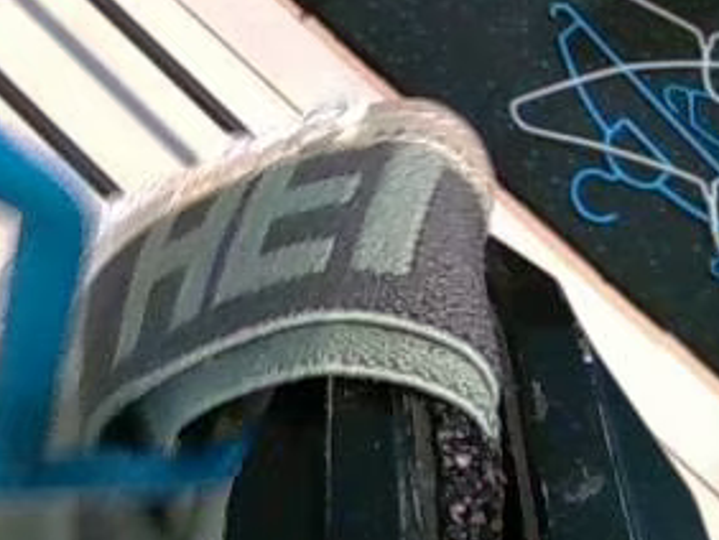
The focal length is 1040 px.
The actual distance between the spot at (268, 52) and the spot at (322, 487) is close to nine hundred two millimetres.
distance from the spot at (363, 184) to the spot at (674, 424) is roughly nine hundred twenty-eight millimetres
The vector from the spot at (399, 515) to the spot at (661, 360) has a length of nine hundred forty-eight millimetres.
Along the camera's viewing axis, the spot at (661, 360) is nine hundred seventy-five millimetres out.
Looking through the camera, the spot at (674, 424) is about nine hundred sixty-four millimetres away.
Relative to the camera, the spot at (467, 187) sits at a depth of ninety-seven millimetres.
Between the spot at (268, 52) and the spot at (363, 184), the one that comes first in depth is the spot at (363, 184).
